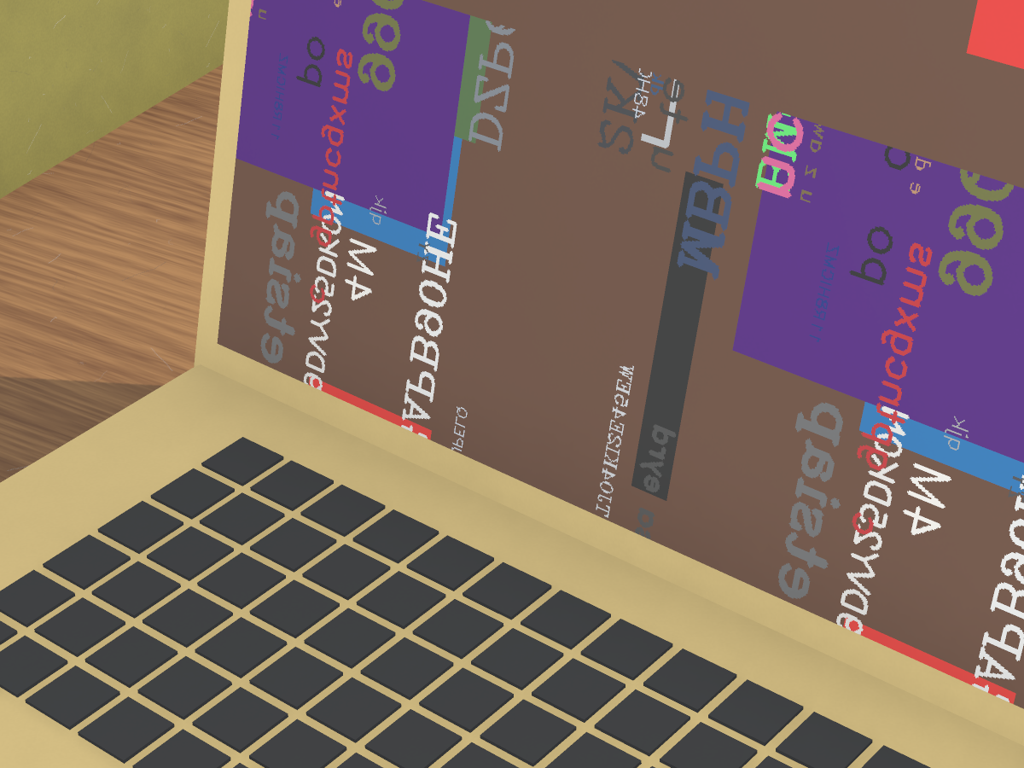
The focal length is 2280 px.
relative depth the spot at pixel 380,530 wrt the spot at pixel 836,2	8.5 centimetres
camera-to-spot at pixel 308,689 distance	54.7 centimetres
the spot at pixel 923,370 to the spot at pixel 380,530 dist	15.7 centimetres
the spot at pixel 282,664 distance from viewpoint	55.5 centimetres
